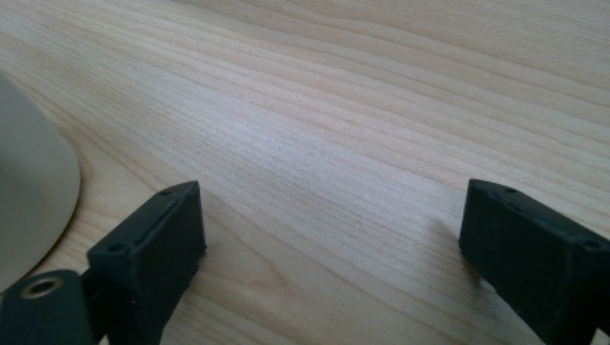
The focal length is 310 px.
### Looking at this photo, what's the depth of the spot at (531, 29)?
15 centimeters.

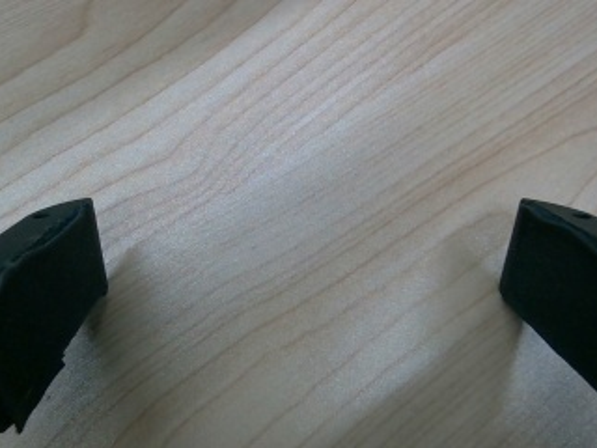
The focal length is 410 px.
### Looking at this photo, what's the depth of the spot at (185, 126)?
11 centimeters.

